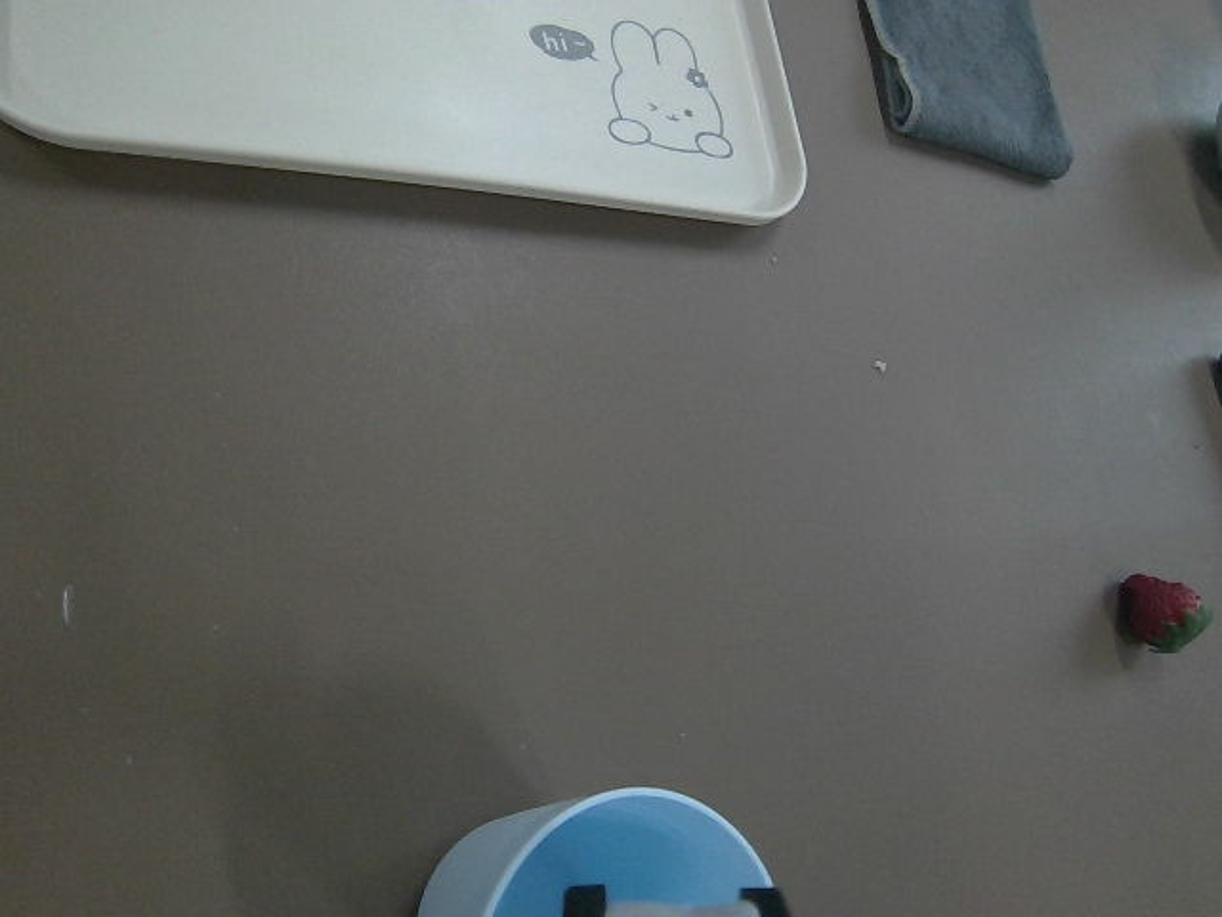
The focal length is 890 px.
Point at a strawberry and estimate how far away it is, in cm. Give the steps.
Position in the image: (1161, 614)
Edges: (1153, 649), (1169, 580)
Size in pixels = √((1169 - 1153)² + (649 - 580)²) = 71 px
True size ≈ 3.2 cm
Depth = focal length × true size / size in pixels = 890 × 3.2 / 71 = 40.1 cm
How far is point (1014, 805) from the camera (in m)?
0.350
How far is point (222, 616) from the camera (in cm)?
24.8
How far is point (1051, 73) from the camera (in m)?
0.521
